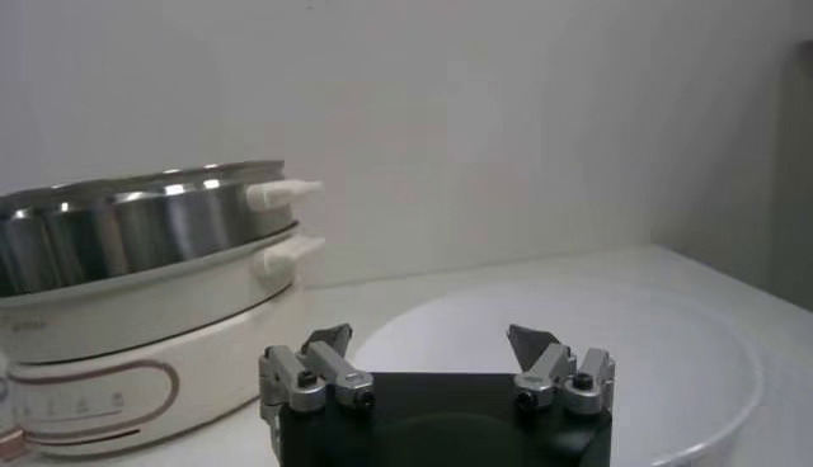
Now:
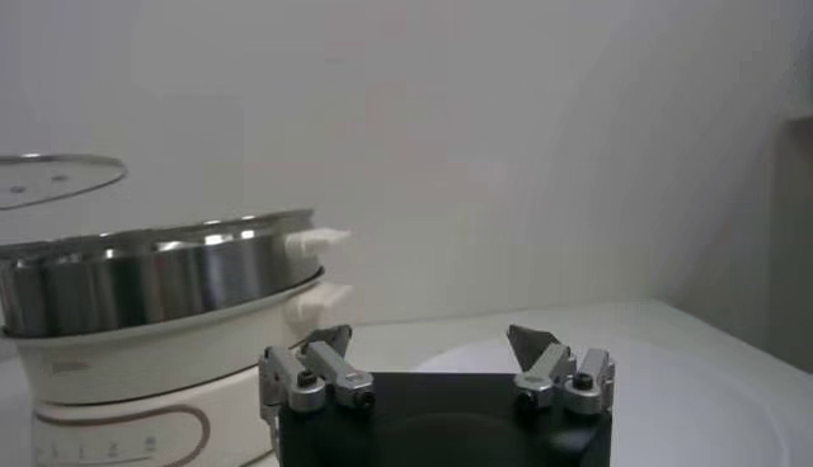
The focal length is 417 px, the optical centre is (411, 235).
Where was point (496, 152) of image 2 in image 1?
[481, 98]
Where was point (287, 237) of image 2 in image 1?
[249, 188]
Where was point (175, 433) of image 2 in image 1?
[143, 388]
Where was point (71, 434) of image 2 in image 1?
[42, 391]
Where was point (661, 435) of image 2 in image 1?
[641, 371]
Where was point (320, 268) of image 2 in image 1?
[295, 222]
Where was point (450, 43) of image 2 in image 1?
out of view
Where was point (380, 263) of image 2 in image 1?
[368, 220]
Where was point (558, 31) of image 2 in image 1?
out of view
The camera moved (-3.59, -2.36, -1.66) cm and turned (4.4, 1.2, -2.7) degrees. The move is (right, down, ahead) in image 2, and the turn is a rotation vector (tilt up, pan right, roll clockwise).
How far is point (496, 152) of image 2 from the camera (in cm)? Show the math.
In image 1: (481, 98)
Lens distortion: small
Corrected for the turn = (481, 98) rotated by (-4.4, -1.2, 2.7) degrees = (476, 136)
Disparity in x = 476 - 496 = -20 px
Pixels from centre = 476 - 411 = 65 px
Depth = (focal length * move right - pixels from centre * move ahead) / disparity = (417 * (-3.59) - 65 * (-1.66)) / (-20) = (-1497.03 - (-107.9)) / (-20) = -1389.13 / (-20) = 69.5 cm
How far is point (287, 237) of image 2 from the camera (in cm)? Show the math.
In image 1: (249, 188)
Lens distortion: small
Corrected for the turn = (249, 188) rotated by (-4.4, -1.2, 2.7) degrees = (242, 212)
Disparity in x = 242 - 287 = -45 px
Pixels from centre = 242 - 411 = -169 px
Depth = (focal length * move right - pixels from centre * move ahead) / disparity = (417 * (-3.59) - (-169) * (-1.66)) / (-45) = (-1497.03 - 280.54) / (-45) = -1777.57 / (-45) = 39.5 cm
